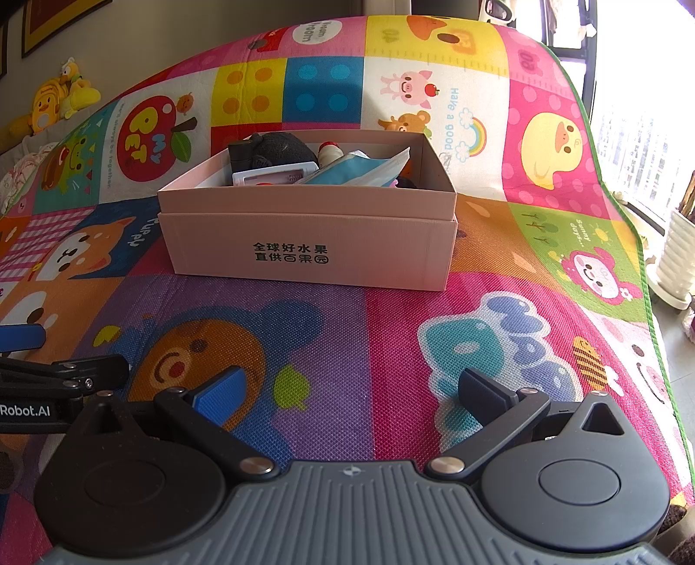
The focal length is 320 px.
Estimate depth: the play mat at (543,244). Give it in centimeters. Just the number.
33.6
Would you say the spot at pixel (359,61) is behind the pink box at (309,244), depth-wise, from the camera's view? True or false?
True
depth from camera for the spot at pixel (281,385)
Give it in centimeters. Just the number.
15.2
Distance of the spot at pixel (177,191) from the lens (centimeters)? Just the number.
18.3
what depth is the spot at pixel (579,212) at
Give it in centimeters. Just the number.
38.4
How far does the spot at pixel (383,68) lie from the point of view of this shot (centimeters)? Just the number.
34.0
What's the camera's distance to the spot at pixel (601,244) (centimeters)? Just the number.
34.5
